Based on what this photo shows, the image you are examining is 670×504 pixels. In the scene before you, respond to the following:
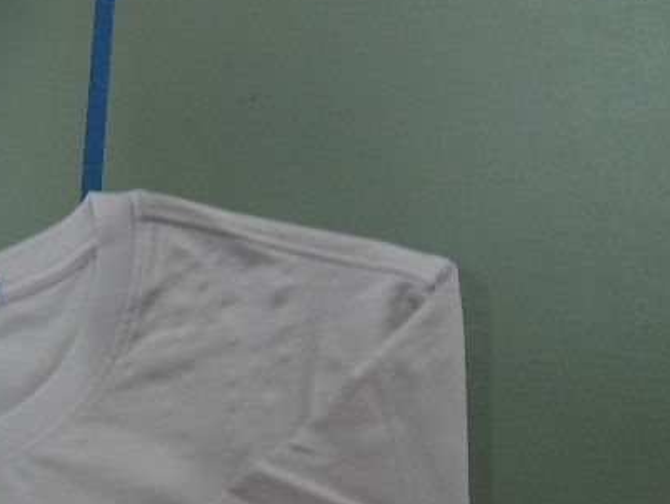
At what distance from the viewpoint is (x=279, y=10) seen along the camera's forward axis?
0.343 m

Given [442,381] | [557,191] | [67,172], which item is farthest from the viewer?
[67,172]

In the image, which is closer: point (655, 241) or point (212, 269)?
point (655, 241)

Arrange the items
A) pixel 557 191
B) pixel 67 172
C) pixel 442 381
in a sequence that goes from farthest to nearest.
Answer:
pixel 67 172 → pixel 557 191 → pixel 442 381

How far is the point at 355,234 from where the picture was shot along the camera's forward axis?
302mm

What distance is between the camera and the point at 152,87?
344mm

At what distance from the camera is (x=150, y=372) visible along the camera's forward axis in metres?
0.298

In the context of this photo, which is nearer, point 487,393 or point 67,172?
point 487,393

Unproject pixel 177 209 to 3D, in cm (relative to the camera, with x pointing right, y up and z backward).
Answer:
(-6.6, 1.8, -31.8)

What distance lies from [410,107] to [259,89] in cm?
6.6

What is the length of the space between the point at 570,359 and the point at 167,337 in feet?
0.495

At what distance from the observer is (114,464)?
0.288m

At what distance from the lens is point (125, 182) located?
1.083 feet

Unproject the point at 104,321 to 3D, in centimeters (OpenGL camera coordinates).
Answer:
(-9.5, -2.8, -30.9)

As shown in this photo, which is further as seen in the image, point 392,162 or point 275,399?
point 392,162

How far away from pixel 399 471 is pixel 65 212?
181mm

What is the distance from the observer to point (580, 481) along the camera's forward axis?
0.842 feet

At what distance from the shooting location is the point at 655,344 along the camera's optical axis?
0.268 m

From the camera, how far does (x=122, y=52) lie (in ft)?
1.158

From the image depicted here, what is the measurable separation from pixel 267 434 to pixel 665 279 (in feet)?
0.493

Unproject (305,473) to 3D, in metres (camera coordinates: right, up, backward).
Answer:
(-0.010, -0.079, -0.273)

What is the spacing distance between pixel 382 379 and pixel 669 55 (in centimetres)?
16.2

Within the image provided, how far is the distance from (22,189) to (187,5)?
112 millimetres
